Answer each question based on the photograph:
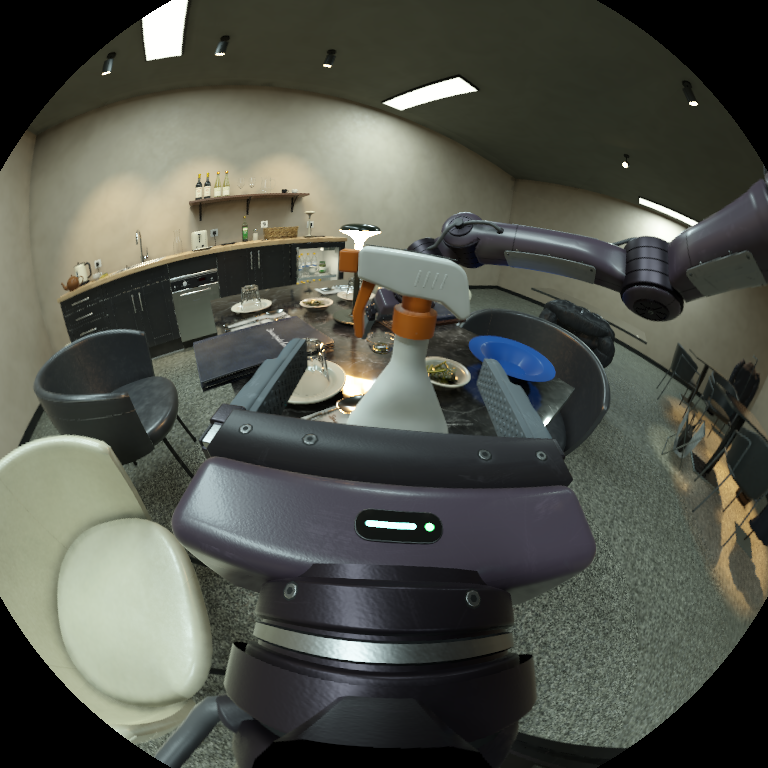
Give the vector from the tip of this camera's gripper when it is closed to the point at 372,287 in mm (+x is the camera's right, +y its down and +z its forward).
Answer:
(-15, -54, 15)

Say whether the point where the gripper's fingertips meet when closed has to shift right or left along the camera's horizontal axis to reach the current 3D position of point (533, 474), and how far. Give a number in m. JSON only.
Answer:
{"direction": "right", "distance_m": 0.037}

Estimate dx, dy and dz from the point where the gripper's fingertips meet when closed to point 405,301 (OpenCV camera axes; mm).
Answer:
(9, -45, 20)

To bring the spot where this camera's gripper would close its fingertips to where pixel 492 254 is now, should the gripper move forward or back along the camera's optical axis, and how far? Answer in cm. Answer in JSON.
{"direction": "forward", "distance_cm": 16.1}

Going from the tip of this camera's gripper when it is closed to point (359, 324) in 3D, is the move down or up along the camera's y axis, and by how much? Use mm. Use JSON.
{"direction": "up", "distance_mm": 31}

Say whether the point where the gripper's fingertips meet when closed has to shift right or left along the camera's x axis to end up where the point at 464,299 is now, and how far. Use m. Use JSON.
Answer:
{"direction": "right", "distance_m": 0.050}

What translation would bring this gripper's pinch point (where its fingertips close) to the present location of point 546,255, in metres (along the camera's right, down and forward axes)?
(0.203, -0.152, 0.105)

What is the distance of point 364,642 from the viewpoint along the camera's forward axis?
0.026 meters

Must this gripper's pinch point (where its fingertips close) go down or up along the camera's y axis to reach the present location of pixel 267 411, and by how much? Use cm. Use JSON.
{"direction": "down", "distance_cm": 2.6}

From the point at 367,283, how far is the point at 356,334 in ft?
0.134

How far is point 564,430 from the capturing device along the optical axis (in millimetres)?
861

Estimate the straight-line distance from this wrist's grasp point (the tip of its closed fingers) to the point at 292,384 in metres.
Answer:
0.063

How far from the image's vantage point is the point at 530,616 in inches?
24.17

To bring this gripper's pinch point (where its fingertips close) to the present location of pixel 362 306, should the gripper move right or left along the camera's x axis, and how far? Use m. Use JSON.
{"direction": "left", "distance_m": 0.022}

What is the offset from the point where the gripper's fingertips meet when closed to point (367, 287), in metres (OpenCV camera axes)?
(-0.018, -0.054, 0.015)

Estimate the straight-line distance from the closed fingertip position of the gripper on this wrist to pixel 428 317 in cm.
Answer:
4.5

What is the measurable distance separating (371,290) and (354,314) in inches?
0.88

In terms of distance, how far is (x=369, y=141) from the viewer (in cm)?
243.2

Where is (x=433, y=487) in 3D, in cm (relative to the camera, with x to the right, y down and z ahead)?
(1.3, 2.7, 6.4)
